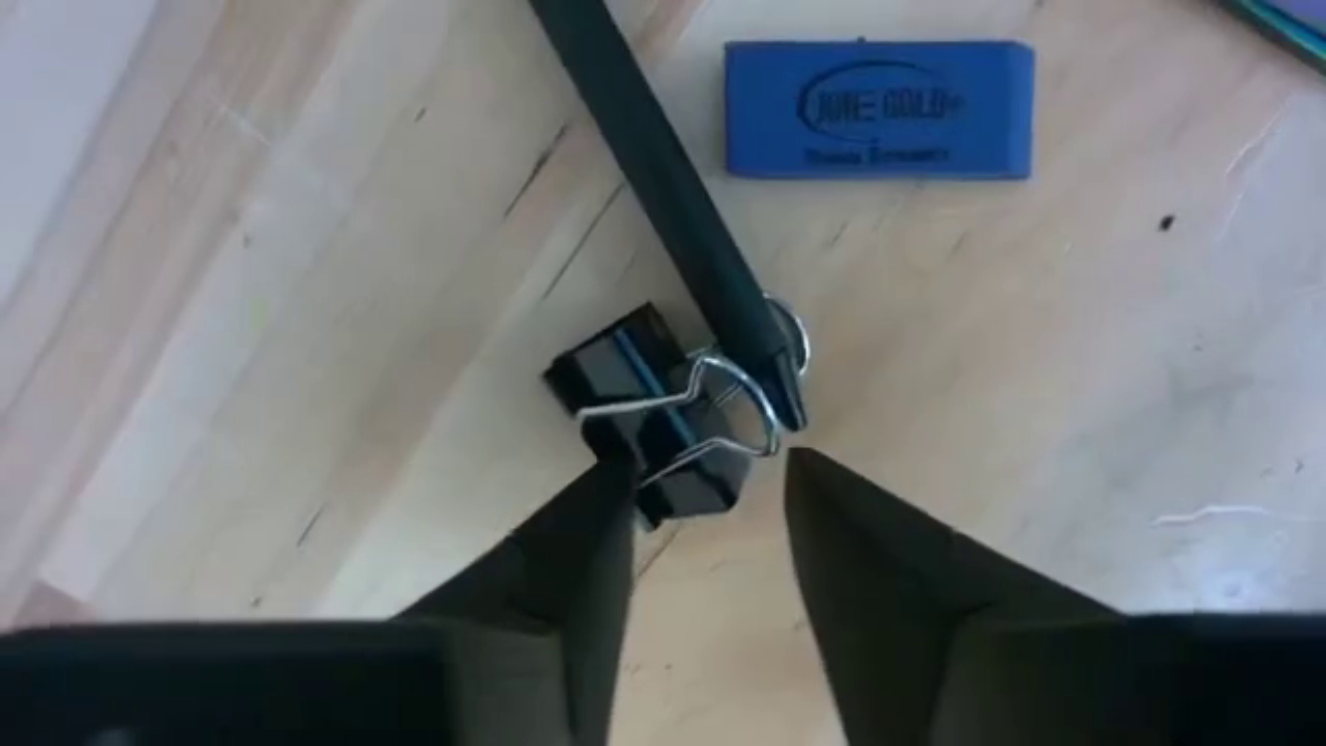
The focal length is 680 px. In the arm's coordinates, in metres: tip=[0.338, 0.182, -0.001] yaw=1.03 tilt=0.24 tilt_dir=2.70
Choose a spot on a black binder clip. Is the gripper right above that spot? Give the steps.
Black binder clip: pixel (661, 415)
Going straight down, the gripper lands at: (726, 489)
Error right in the picture: about -0.010 m
Error up in the picture: about 0.014 m
Picture right, in the arm's axes = (cos(yaw), sin(yaw)) = (cos(1.03), sin(1.03)) = (0.515, 0.857)
Picture up, in the arm's axes = (-sin(yaw), cos(yaw)) = (-0.857, 0.515)
Move = error right * picture right + error up * picture up = -0.010 * (0.515, 0.857) + 0.014 * (-0.857, 0.515) = (-0.017, -0.001) m
Goal = tip + move = (0.338, 0.182) + (-0.017, -0.001) = (0.321, 0.181) m
Distance to move = sqrt((-0.017)^2 + (-0.001)^2) = 0.017 m
Lined up (within 0.02 m)? 0.017 < 0.02, so yes
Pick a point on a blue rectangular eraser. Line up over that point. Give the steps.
Blue rectangular eraser: pixel (877, 108)
Going straight down, the gripper lands at: (726, 489)
Error right in the picture: about 0.021 m
Error up in the picture: about 0.060 m
Picture right, in the arm's axes = (cos(yaw), sin(yaw)) = (cos(1.03), sin(1.03)) = (0.515, 0.857)
Picture up, in the arm's axes = (-sin(yaw), cos(yaw)) = (-0.857, 0.515)
Move = error right * picture right + error up * picture up = 0.021 * (0.515, 0.857) + 0.060 * (-0.857, 0.515) = (-0.041, 0.049) m
Goal = tip + move = (0.338, 0.182) + (-0.041, 0.049) = (0.297, 0.231) m
Distance to move = sqrt((-0.041)^2 + 0.049^2) = 0.064 m
Lined up before moving (within 0.02 m)? 0.064 >= 0.02, so no
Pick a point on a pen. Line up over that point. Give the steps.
Pen: pixel (653, 144)
Going straight down, the gripper lands at: (726, 489)
Error right in the picture: about -0.011 m
Error up in the picture: about 0.054 m
Picture right, in the arm's axes = (cos(yaw), sin(yaw)) = (cos(1.03), sin(1.03)) = (0.515, 0.857)
Picture up, in the arm's axes = (-sin(yaw), cos(yaw)) = (-0.857, 0.515)
Move = error right * picture right + error up * picture up = -0.011 * (0.515, 0.857) + 0.054 * (-0.857, 0.515) = (-0.052, 0.018) m
Goal = tip + move = (0.338, 0.182) + (-0.052, 0.018) = (0.286, 0.200) m
Distance to move = sqrt((-0.052)^2 + 0.018^2) = 0.055 m
Lined up before moving (within 0.02 m)? 0.055 >= 0.02, so no
